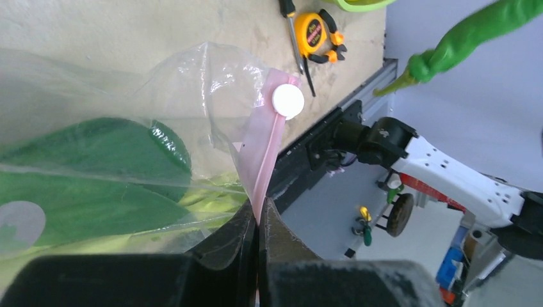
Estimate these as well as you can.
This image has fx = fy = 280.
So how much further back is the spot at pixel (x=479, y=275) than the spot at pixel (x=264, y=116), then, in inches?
21.0 inches

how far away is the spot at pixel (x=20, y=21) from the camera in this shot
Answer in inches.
8.0 inches

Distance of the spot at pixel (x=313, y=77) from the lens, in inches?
19.1 inches

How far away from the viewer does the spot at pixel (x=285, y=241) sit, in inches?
3.3 inches

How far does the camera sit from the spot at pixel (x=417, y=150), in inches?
18.6 inches

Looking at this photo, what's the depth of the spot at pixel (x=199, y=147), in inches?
13.0 inches

